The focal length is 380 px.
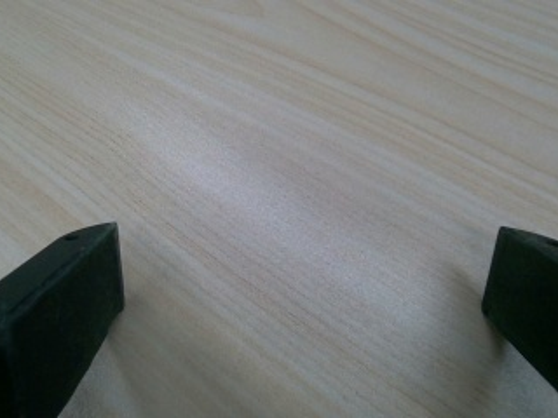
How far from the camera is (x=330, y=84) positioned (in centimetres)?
13.4

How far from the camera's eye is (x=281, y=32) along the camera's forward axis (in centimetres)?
14.6

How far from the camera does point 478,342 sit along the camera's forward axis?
0.095 meters

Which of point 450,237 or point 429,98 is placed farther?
point 429,98

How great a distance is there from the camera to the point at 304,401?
0.287 feet

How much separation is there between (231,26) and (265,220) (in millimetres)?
84

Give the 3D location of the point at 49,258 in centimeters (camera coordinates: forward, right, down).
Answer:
(6.2, -3.9, 0.8)

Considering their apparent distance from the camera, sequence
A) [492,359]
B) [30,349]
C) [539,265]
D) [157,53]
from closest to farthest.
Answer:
[30,349]
[539,265]
[492,359]
[157,53]

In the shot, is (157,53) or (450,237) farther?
(157,53)

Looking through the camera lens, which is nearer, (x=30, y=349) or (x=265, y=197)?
(x=30, y=349)

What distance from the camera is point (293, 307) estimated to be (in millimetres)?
98

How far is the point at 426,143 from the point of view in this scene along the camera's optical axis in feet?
0.404

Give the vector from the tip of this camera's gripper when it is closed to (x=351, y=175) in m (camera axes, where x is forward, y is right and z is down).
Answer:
(0.004, 0.018, -0.017)

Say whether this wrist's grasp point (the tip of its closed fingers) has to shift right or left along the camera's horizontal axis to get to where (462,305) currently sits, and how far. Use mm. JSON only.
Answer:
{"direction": "right", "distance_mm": 43}

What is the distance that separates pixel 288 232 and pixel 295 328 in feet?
0.086

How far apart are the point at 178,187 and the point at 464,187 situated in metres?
0.086

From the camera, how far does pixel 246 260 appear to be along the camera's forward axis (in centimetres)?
10.3

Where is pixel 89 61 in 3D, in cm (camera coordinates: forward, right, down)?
(13.5, -6.9, -5.4)

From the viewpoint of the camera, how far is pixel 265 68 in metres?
0.136

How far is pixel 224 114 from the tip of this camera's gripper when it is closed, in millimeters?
46

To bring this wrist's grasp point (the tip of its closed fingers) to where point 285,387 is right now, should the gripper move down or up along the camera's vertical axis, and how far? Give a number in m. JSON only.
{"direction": "down", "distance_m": 0.035}

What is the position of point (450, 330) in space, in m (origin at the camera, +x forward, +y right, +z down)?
(0.096, 0.043, 0.030)

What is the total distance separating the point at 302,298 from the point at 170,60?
98mm

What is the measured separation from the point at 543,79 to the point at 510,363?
0.336 feet

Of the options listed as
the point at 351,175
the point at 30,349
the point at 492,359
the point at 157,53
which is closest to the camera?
the point at 30,349

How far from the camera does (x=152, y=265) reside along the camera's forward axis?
0.101m
